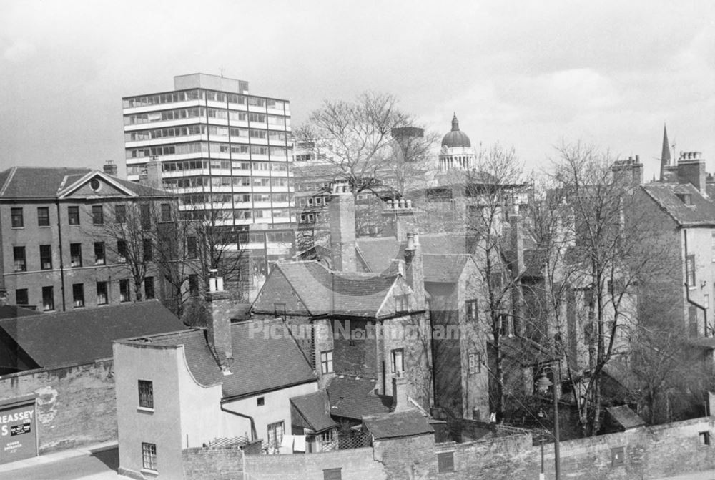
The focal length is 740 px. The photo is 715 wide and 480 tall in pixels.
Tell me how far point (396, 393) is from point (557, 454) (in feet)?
21.1

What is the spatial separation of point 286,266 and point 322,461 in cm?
1132

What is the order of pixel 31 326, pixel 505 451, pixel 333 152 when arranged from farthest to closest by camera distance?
pixel 333 152
pixel 31 326
pixel 505 451

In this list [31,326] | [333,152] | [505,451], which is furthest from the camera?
[333,152]

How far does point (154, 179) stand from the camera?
205ft

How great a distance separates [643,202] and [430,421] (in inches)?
906

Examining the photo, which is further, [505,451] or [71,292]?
[71,292]

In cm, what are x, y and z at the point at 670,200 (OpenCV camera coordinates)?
(1933, -243, 4572)

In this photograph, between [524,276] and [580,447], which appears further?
[524,276]

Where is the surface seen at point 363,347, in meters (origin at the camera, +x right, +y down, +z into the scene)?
(0.26, 4.58, 31.62)

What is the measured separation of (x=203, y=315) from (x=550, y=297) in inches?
1145

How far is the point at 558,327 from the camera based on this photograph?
31.7 metres

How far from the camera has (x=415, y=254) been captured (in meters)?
32.9

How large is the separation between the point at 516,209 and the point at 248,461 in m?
23.3

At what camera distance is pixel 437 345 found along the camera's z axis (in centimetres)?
3419

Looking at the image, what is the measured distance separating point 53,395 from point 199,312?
73.9 feet

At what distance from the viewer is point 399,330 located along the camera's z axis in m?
32.0

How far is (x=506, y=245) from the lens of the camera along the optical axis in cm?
3747

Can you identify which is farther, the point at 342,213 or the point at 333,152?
the point at 333,152

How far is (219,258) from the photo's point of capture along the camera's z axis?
53.9 meters

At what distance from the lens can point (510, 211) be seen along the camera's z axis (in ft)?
129

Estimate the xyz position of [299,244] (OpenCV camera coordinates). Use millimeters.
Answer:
(-3992, 298, 51312)

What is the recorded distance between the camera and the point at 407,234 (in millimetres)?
38438
